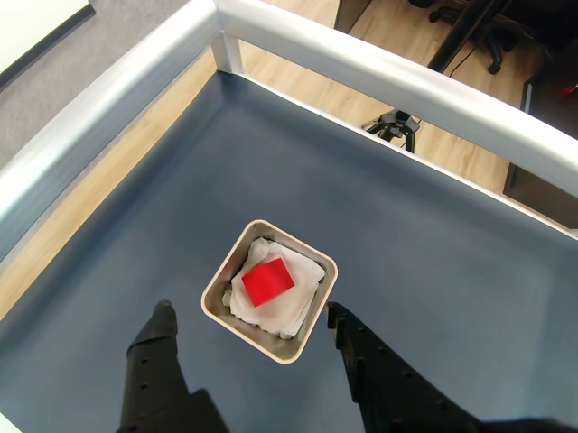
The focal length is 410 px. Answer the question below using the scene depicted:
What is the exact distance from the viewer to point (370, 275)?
0.298m

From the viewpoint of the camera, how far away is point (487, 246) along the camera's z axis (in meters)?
0.304

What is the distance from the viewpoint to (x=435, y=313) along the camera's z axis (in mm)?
284

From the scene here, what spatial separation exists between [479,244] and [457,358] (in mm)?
95

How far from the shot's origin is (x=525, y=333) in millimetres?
273

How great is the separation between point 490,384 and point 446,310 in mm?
74

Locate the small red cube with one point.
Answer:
(266,280)

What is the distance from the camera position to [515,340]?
0.891 ft

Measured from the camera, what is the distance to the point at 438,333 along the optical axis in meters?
0.278

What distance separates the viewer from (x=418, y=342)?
0.276 m

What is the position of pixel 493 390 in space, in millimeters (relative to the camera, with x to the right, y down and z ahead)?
(165, 144, 256)

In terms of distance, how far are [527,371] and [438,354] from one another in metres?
0.087

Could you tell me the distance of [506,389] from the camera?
255 mm

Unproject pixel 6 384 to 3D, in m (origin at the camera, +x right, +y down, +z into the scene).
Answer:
(-0.220, 0.145, 0.238)

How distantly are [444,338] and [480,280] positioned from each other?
56 mm

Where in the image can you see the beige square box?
(218, 286)
